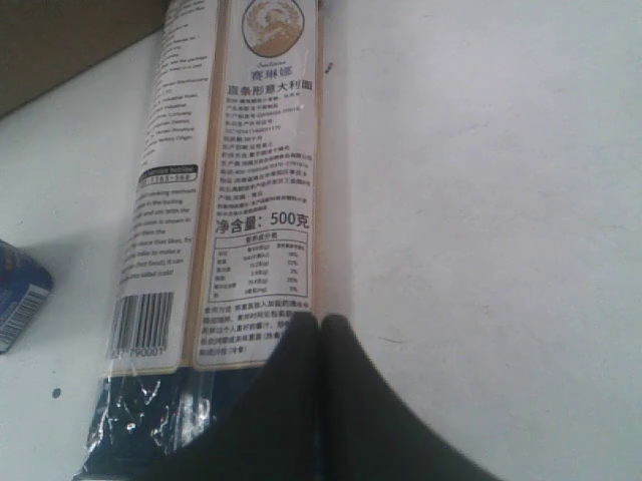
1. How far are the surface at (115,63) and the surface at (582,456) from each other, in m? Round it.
0.30 m
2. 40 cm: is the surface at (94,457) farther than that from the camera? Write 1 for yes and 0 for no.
0
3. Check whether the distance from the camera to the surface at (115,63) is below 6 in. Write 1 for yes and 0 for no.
0
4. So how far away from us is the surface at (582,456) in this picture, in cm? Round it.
15 cm
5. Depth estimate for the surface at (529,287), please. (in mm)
178 mm
